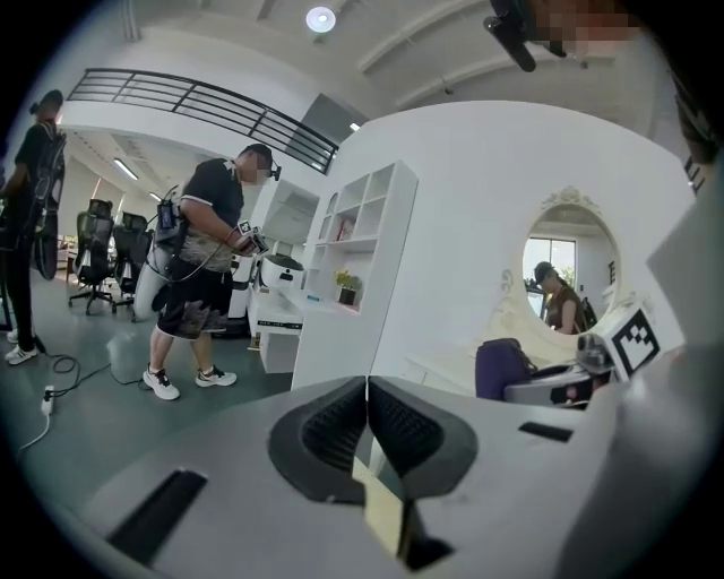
Let me check the distance from the surface at (353,141) to the surface at (302,219). Report lengths in cm. Just the number.
Answer: 249.5
Work out how far the surface at (489,274) is from the camera's viewpoint. Report lengths in cm. Just the number.
Answer: 75.1
What depth does the camera see the surface at (276,199) at, in cm? Just the number.
Answer: 328.6
What's farther from the viewpoint: the surface at (353,141) or the surface at (302,219)?
Answer: surface at (302,219)
With the surface at (516,262) as zero, what's the depth of the surface at (342,307), in cm? Just the number.
Answer: 55.0
Need depth of the surface at (488,394) from the camera. Report lengths in cm. Just the number.
Answer: 17.0
